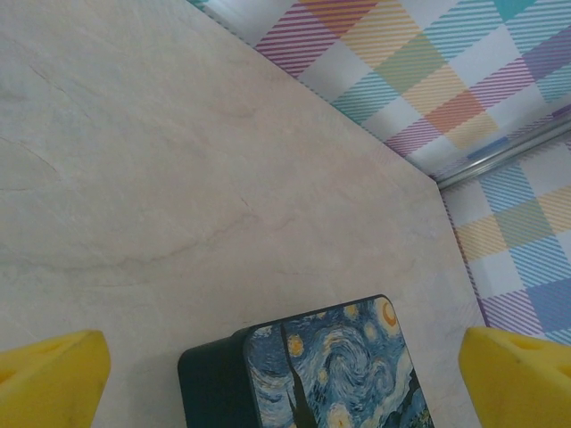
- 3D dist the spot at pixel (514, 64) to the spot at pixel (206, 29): 51.4 centimetres
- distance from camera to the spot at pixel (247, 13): 45.8 centimetres
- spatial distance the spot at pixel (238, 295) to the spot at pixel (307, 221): 14.1 centimetres
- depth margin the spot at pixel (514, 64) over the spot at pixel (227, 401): 39.6 centimetres
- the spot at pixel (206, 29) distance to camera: 41.9 centimetres
